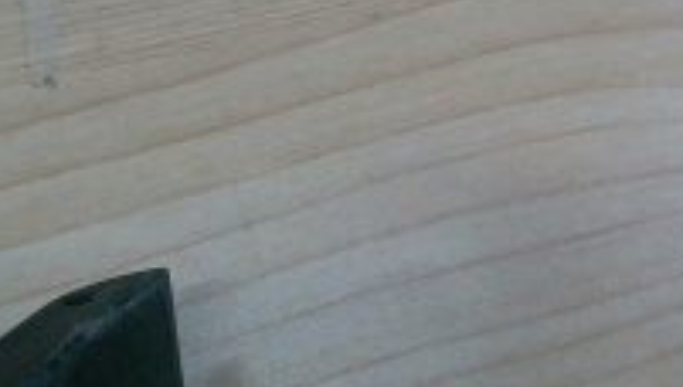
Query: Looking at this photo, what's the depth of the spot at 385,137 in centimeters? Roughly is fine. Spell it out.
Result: Twelve centimetres
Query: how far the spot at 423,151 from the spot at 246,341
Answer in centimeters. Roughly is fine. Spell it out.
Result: Four centimetres
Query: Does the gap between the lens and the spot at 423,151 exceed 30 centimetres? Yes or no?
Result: No
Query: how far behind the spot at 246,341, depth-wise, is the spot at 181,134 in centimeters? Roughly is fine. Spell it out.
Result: Two centimetres
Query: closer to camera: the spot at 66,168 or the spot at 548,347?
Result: The spot at 548,347
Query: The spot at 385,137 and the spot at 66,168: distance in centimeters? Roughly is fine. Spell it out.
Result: Five centimetres
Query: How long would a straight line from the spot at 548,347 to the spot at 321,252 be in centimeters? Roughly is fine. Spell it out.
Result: Four centimetres
